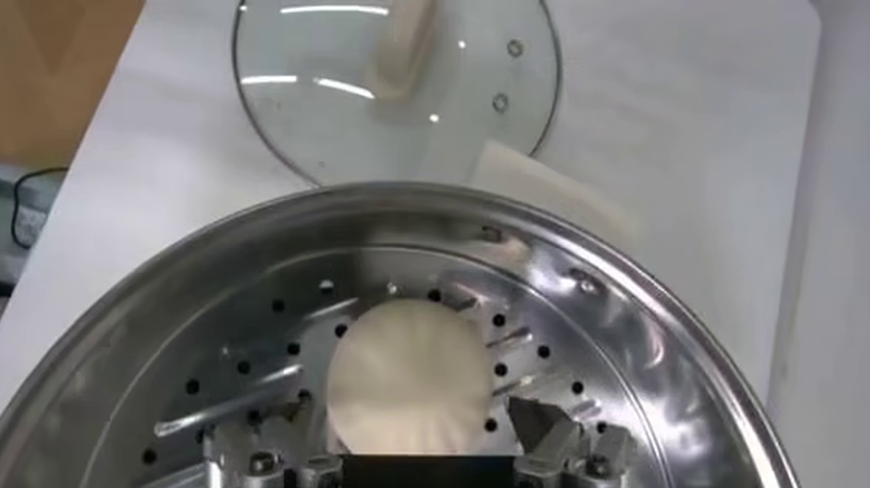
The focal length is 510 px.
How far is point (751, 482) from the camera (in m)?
0.187
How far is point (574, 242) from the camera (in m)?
0.202
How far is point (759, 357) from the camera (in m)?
0.430
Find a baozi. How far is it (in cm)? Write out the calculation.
Location: (408, 377)
Edge pixels: (327, 377), (493, 377)
Size in pixels = 493 - 327 = 166 px
True size ≈ 7.3 cm
Distance from the camera = focal length × true size / size in pixels = 510 × 7.3 / 166 = 22.4 cm
